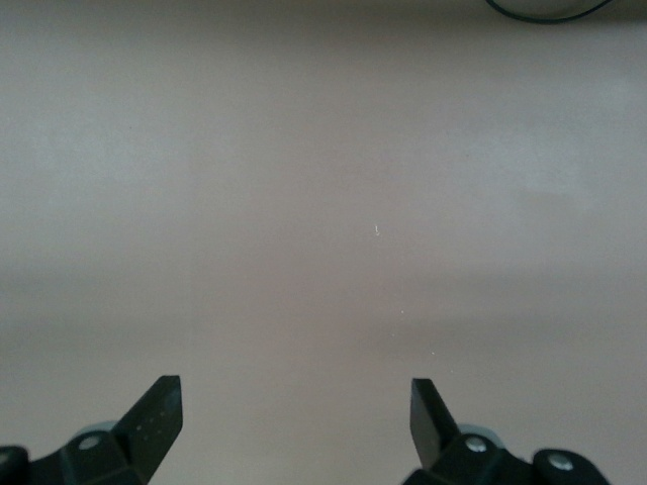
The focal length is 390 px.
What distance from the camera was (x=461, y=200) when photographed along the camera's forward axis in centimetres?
55.9

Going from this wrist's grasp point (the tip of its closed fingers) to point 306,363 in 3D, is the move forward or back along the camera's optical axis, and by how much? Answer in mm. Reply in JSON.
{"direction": "forward", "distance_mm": 404}

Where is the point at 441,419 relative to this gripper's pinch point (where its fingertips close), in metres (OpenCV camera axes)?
(0.045, -0.007, -0.047)

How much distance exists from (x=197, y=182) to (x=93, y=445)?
47.1cm

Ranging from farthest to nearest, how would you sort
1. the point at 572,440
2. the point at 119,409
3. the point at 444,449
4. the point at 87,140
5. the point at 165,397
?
the point at 572,440 → the point at 119,409 → the point at 87,140 → the point at 165,397 → the point at 444,449

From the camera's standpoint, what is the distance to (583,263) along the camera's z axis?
1.892 ft

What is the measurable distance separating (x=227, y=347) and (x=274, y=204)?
0.21 meters

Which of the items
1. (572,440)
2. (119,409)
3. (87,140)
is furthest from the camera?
(572,440)

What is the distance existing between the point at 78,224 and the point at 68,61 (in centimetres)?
21.8

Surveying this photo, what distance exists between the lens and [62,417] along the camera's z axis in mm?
556

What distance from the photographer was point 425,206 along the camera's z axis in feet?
1.83

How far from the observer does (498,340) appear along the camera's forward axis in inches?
22.83

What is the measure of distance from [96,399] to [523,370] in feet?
2.06

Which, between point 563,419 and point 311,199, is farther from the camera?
point 563,419

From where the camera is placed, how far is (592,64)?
0.55 meters

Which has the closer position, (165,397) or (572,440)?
(165,397)

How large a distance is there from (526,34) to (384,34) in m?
0.20

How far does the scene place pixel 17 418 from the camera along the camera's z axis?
21.76 inches

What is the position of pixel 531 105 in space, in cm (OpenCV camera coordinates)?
(29.2, -19.7, 55.2)

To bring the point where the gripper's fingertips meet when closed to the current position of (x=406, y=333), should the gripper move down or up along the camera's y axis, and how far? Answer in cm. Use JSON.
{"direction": "down", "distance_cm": 7.2}

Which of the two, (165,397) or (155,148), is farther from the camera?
(155,148)

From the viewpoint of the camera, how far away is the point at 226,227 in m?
0.55

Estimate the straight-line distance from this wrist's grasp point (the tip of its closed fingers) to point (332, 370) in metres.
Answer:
0.43

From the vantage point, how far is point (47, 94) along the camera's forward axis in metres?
0.52

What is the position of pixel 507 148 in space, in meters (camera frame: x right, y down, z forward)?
(0.260, -0.137, 0.556)

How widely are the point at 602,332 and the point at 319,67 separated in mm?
572

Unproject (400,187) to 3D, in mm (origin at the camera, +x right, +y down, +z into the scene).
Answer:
(105, -80, 553)
